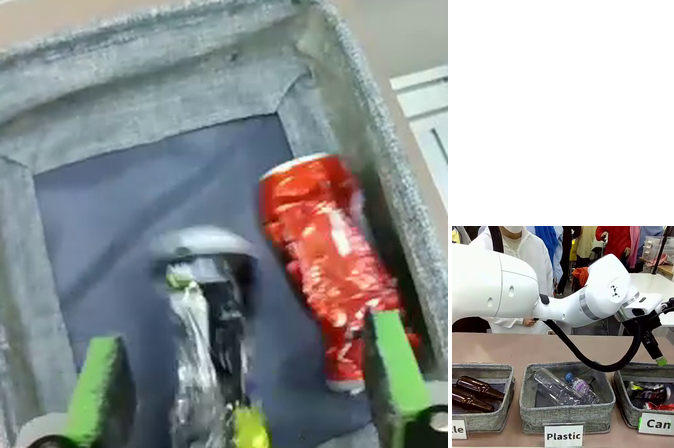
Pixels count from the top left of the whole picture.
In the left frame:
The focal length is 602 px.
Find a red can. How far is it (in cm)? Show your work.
Location: (327, 271)
Opposite edges: (294, 287), (377, 255)
Apparent size = √((377 − 294)² + (287 − 255)²) = 89 px
True size ≈ 4.8 cm
Depth = focal length × true size ÷ apparent size = 602 × 4.8 ÷ 89 = 32.5 cm
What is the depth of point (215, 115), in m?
0.374
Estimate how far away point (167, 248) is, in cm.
34.9
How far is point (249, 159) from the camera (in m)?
0.369
